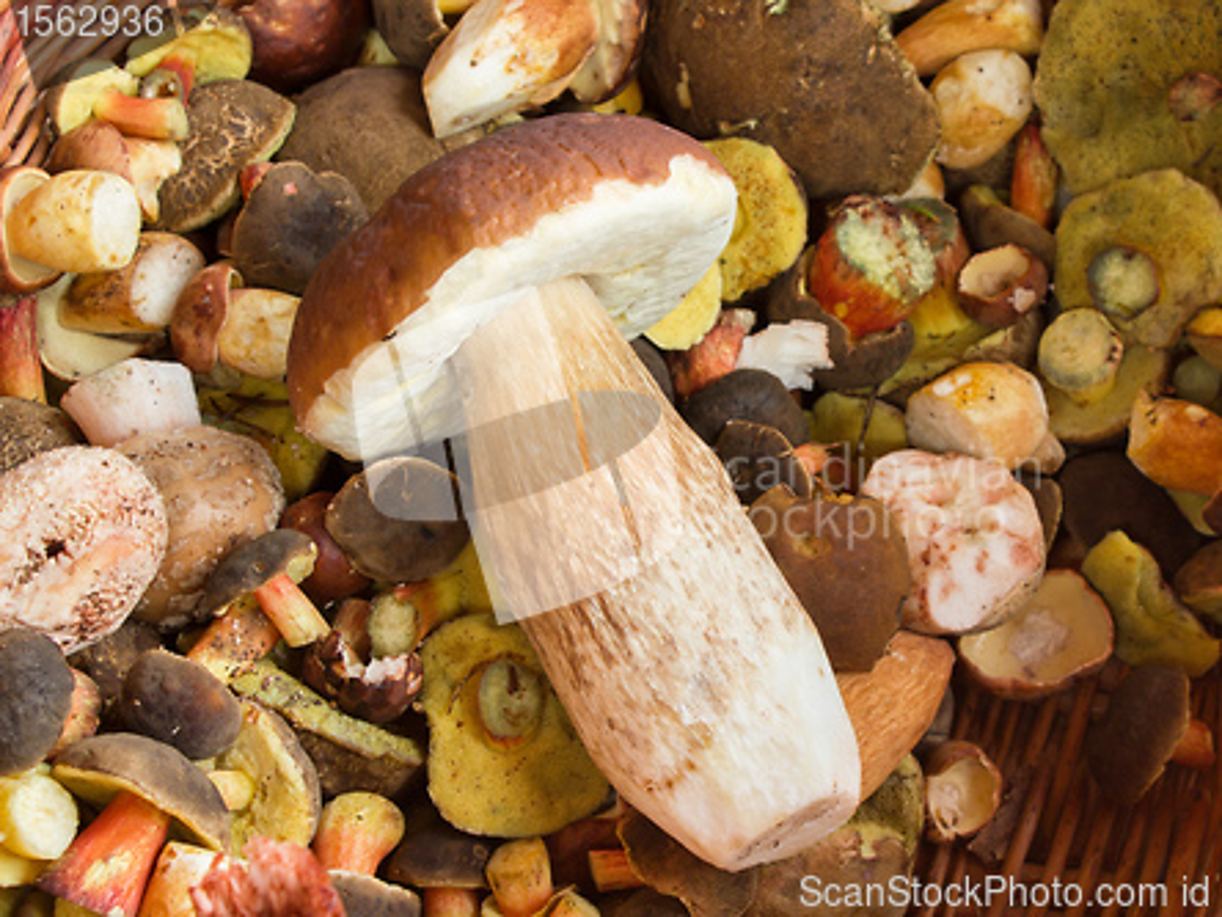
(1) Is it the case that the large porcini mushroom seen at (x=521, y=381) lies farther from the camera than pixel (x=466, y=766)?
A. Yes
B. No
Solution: B
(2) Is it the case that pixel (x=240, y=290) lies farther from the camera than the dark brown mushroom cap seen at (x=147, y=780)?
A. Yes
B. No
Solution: A
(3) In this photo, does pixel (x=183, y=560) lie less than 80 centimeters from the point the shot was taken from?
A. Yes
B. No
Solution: A
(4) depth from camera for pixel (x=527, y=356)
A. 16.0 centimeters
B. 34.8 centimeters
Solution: B
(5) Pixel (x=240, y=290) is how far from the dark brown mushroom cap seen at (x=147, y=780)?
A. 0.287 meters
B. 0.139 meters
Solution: B
